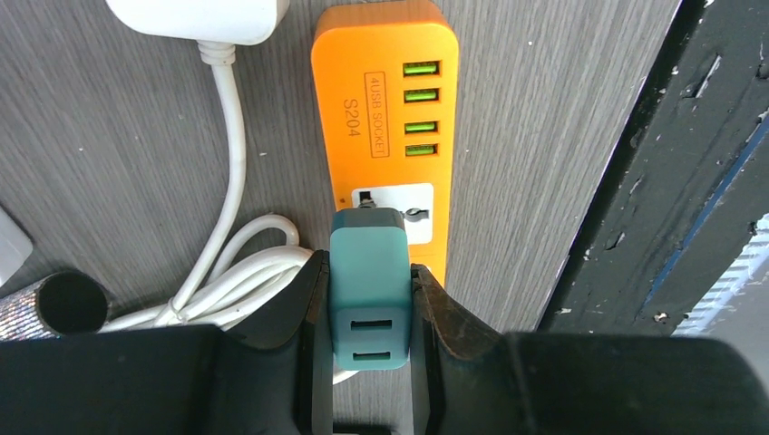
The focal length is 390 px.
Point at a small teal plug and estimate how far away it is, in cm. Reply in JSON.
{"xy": [369, 298], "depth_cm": 12.0}
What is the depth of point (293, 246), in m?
0.21
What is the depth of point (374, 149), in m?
0.15
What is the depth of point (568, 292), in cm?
26.4
